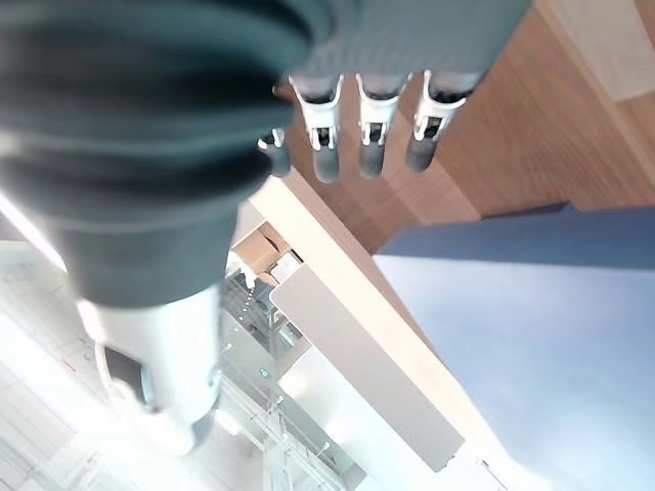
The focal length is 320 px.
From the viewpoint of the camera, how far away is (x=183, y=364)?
0.375 feet

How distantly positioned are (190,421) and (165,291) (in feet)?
0.248

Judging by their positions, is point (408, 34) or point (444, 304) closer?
point (408, 34)

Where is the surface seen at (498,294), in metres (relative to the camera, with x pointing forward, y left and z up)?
(0.192, -0.111, -0.018)

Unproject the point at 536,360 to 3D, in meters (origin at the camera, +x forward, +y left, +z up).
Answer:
(0.216, -0.150, -0.064)

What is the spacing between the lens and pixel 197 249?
0.254 ft

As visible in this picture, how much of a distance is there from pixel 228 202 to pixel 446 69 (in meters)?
0.074

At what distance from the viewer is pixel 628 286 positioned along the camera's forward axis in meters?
0.118

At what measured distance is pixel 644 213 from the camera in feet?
0.427

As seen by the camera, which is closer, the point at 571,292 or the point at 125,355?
the point at 125,355

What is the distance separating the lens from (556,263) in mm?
143

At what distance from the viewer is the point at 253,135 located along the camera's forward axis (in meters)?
0.068

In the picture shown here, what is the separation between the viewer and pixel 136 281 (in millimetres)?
73

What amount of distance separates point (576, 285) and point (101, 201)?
0.181 metres

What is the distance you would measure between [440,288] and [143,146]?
0.647ft

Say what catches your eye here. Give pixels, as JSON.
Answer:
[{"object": "blue cover", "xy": [553, 308]}]

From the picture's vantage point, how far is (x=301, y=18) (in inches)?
2.39

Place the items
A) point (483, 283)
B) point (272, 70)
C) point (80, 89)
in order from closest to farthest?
1. point (80, 89)
2. point (272, 70)
3. point (483, 283)
